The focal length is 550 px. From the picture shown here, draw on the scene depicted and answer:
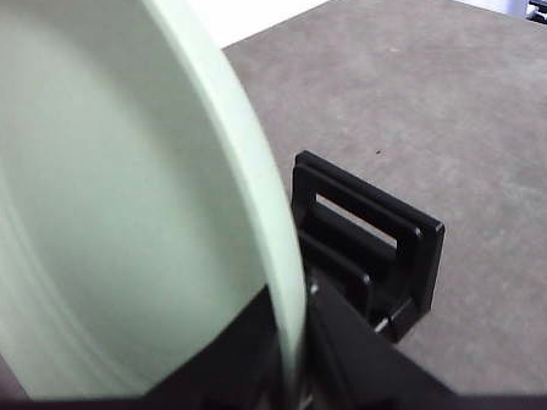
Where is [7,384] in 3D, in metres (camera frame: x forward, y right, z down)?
(0.366, -0.168, 0.114)

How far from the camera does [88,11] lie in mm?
142

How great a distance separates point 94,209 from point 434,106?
0.475 m

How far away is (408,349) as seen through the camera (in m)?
0.363

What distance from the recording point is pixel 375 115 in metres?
0.577

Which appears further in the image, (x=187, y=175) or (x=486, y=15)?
(x=486, y=15)

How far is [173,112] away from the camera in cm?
13.8

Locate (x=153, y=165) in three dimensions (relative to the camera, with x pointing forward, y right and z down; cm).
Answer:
(15.5, -3.3, -1.1)

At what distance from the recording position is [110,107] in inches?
6.16

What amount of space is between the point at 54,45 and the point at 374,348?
12.4 cm

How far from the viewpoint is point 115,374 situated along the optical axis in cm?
20.4

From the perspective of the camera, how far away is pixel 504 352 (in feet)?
1.165

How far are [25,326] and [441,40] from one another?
0.632 meters

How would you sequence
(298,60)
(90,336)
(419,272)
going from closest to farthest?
(90,336) < (419,272) < (298,60)

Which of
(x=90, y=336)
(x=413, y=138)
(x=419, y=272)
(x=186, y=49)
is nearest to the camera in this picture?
(x=186, y=49)

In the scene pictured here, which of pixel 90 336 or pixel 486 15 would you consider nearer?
pixel 90 336

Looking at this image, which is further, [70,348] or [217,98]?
[70,348]

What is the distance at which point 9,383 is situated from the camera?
367 millimetres

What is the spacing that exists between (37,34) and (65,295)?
9.5cm

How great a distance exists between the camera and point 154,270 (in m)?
0.171

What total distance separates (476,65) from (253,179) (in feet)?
2.033

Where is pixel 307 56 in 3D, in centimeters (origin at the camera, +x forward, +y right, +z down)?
(69.1, 4.2, -18.8)

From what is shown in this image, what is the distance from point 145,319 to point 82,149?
0.058 meters
